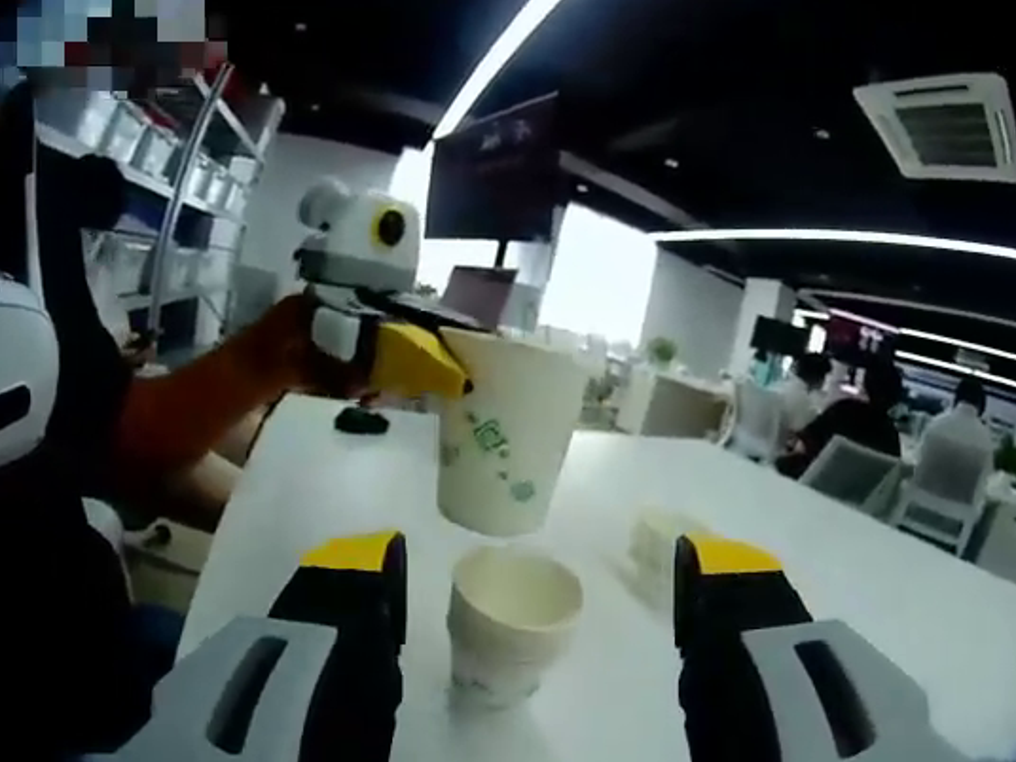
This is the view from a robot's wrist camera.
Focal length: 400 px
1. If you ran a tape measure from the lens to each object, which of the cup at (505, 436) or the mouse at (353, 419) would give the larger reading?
the mouse
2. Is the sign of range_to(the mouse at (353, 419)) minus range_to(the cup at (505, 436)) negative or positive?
positive
